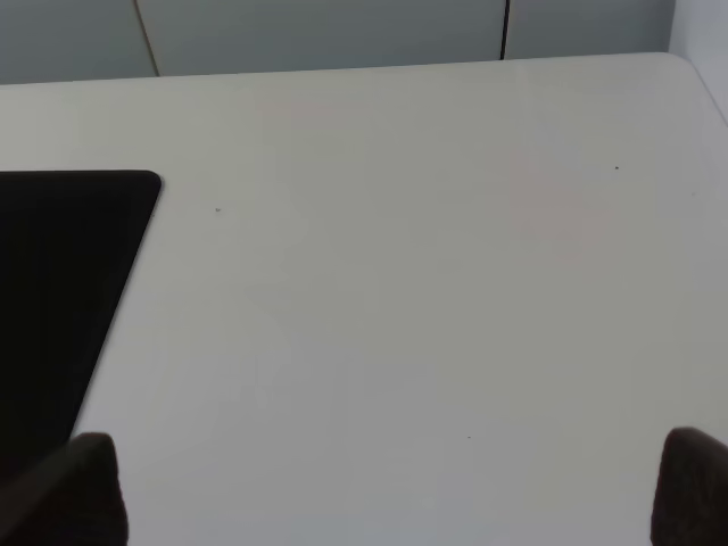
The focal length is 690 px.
- the surface at (172,142)/the surface at (584,460) farther from lens: The surface at (172,142)
- the surface at (595,408) distance to camera: 38.9 cm
- camera proximity the surface at (454,289) vs the surface at (643,125): The surface at (454,289)
- the surface at (286,317) camera distance: 43.4 cm
- the surface at (633,197) depth (from camera): 49.7 cm
